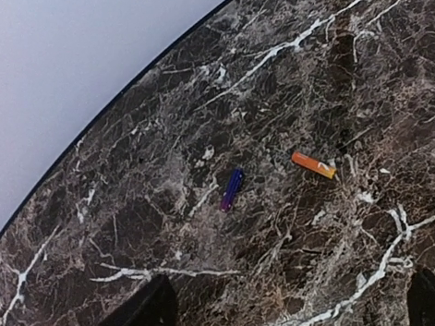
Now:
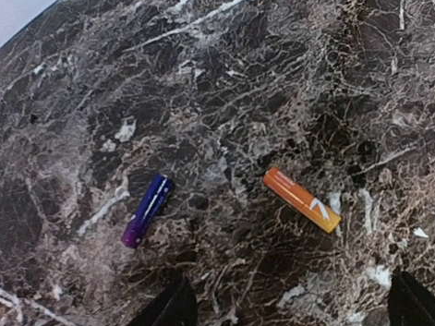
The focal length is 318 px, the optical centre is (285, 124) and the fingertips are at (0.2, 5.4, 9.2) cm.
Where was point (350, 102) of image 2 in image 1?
[331, 111]
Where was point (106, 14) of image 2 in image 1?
[173, 90]
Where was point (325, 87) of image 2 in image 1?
[316, 106]
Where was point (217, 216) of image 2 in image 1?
[271, 184]
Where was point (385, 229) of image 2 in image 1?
[363, 172]
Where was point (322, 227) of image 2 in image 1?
[327, 176]
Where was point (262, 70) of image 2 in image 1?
[279, 105]
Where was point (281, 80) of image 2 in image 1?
[291, 108]
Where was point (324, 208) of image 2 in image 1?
[326, 165]
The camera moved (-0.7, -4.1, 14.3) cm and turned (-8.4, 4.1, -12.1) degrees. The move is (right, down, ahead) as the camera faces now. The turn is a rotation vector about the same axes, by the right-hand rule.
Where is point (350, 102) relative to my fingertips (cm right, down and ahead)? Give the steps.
In image 1: (331, 111)
Lens distortion: small
With the camera's turn undone = (331, 111) rotated by (8.4, -4.1, 12.1) degrees = (315, 72)
Parallax in x = 315 - 350 = -35 px
Pixels from centre = 315 - 285 = 30 px
Depth = (focal length * move right - pixels from centre * move ahead) / parallax = (318 * (-0.7) - 30 * 14.3) / (-35) = (-222.6 - 429) / (-35) = -651.6 / (-35) = 18.6 cm
Right of the camera = (x - centre x) * depth / focal length = (350 - 285) * 18.6 / 318 = 3.8 cm
Down from the camera = (y - centre y) * depth / focal length = (102 - 124) * 18.6 / 318 = -1.3 cm
From the fingertips = (right, down, depth) - fingertips = (3.8, -1.3, 18.6) - (0.2, 5.4, 9.2) = (3.6, -6.7, 9.4) cm
Between the fingers? no
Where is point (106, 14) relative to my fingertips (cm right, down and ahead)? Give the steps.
In image 1: (173, 90)
Lens distortion: too large to triangulate
Estimated depth: about 21.3 cm
Right of the camera: about -14.2 cm
Down from the camera: about -8.7 cm
From the fingertips = (right, down, depth) - fingertips = (-14.2, -8.7, 21.3) - (0.2, 5.4, 9.2) = (-14.4, -14.1, 12.1) cm
Between the fingers? no
